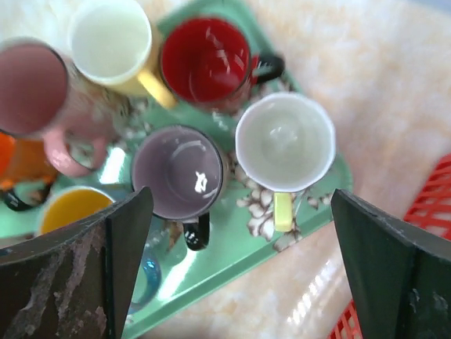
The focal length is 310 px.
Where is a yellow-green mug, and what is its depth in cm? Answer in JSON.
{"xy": [115, 44], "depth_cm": 29.7}
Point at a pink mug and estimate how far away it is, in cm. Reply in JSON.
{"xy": [49, 103], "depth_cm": 26.5}
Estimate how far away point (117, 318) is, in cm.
10.7
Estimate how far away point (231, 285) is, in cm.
36.8
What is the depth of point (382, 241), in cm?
9.6
